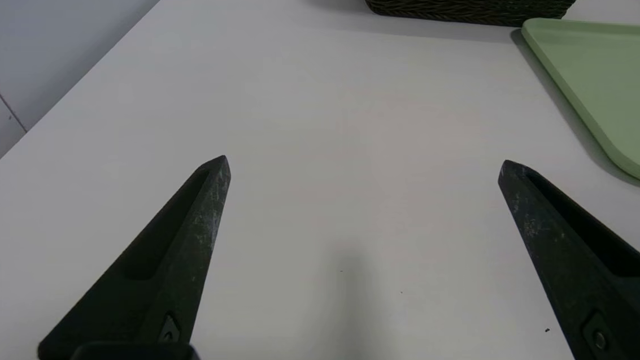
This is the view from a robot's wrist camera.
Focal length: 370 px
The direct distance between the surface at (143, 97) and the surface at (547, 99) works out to 35.1 centimetres.
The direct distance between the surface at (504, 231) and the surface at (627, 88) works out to 25.1 centimetres.
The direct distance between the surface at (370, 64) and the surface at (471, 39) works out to 13.8 centimetres.
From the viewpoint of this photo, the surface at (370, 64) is 35.2 centimetres away.
